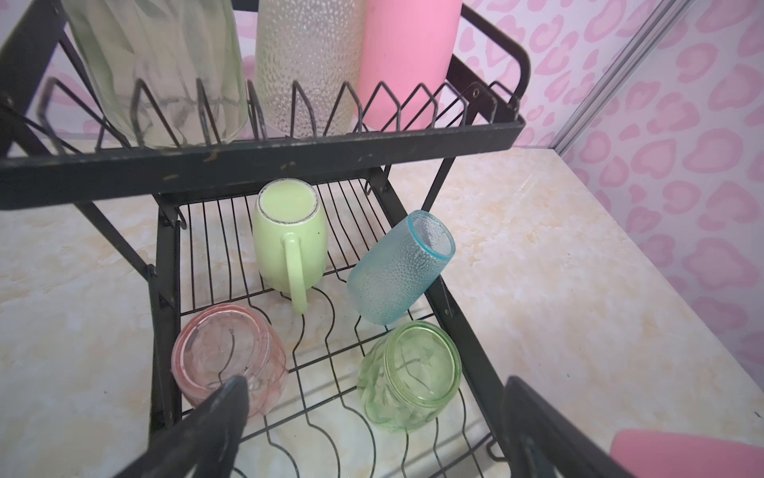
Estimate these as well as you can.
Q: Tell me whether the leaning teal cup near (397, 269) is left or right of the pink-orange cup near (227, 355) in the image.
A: right
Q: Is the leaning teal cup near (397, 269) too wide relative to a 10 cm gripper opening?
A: No
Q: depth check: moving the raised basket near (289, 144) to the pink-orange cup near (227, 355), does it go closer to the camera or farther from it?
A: farther
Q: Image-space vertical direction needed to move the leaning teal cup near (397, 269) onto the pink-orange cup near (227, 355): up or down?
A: down
